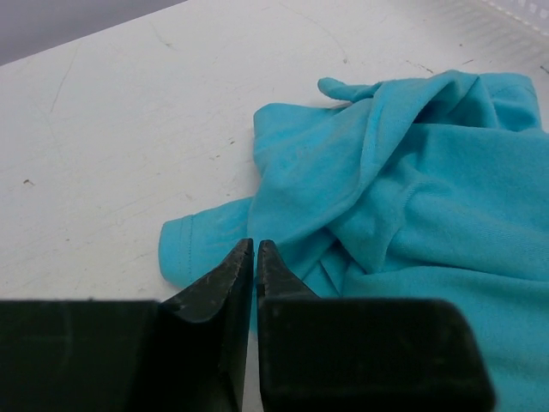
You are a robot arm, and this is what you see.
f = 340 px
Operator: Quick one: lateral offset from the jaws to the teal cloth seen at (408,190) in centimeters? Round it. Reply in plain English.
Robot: Lining my fingers up with the teal cloth takes a sideways move of 6 cm to the right.
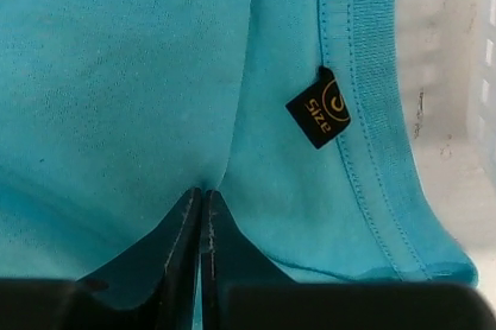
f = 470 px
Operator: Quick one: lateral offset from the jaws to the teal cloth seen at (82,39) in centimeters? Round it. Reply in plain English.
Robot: Lining my fingers up with the teal cloth takes a sideways move of 3 cm to the left.
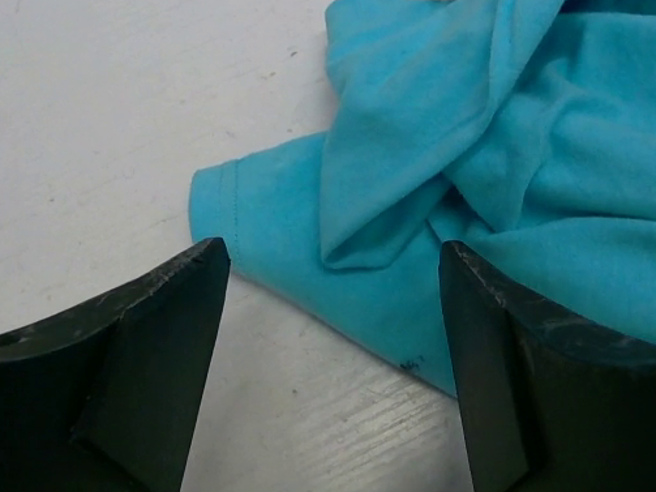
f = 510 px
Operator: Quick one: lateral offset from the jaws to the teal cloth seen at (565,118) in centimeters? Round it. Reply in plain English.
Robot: Lining my fingers up with the teal cloth takes a sideways move of 6 cm to the right.
